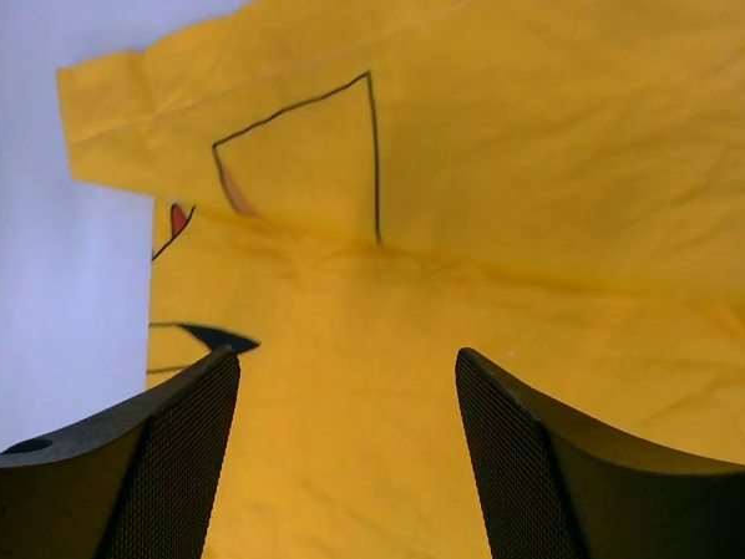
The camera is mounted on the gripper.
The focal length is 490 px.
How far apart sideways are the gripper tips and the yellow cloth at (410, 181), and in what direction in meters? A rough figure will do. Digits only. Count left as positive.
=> -0.03
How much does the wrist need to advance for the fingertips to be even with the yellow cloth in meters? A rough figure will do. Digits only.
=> 0.12
